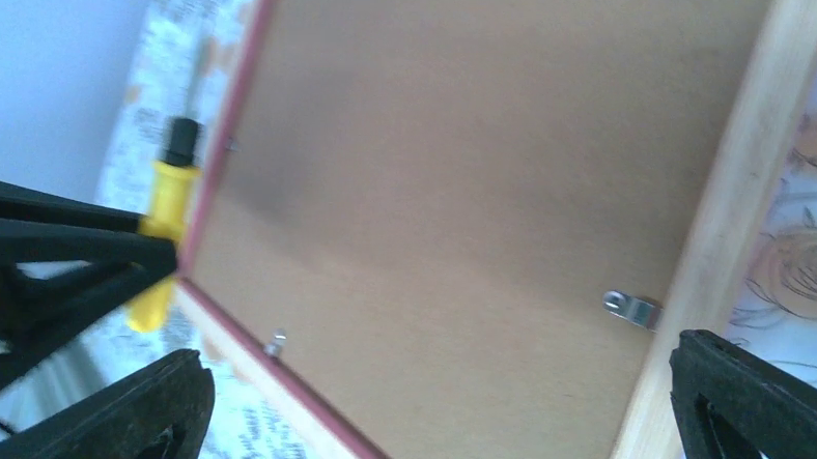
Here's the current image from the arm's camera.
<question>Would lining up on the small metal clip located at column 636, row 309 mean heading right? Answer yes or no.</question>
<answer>yes</answer>
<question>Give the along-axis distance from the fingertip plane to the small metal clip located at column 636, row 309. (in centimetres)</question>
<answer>4.4</answer>
